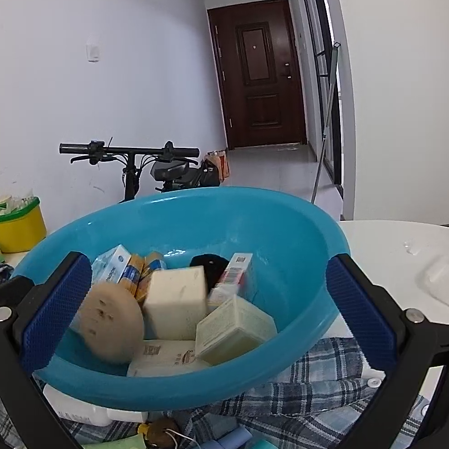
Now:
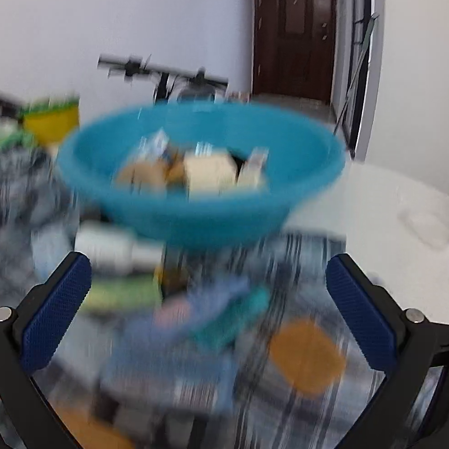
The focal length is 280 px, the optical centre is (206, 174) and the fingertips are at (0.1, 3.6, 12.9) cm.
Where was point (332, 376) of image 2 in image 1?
out of view
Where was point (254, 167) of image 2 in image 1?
[231, 289]
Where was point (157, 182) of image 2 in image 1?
[124, 304]
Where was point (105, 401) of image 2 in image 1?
out of view
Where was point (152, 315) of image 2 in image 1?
out of view
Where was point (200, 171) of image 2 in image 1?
[164, 295]
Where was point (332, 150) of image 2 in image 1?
[329, 236]
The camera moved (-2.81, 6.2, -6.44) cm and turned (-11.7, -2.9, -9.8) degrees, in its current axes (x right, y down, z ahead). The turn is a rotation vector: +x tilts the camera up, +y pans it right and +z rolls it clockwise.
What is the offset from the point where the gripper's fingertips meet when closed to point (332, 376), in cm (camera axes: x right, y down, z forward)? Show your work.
Match in image 1: out of view, so can't triangulate
Estimated depth ≈ 14.4 cm
Right of the camera ≈ 8.9 cm
Down from the camera ≈ 14.3 cm
From the fingertips = (right, down, depth) - fingertips = (8.9, 14.3, 14.4) - (0.1, 3.6, 12.9) = (8.8, 10.7, 1.5) cm
Between the fingers? no
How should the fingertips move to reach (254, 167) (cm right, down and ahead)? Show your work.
Match in image 1: (231, 289)
Lens distortion: too large to triangulate
Estimated depth ≈ 34.0 cm
Right of the camera ≈ 6.0 cm
Down from the camera ≈ -0.8 cm
From the fingertips = (right, down, depth) - fingertips = (6.0, -0.8, 34.0) - (0.1, 3.6, 12.9) = (5.9, -4.4, 21.1) cm
Between the fingers? no
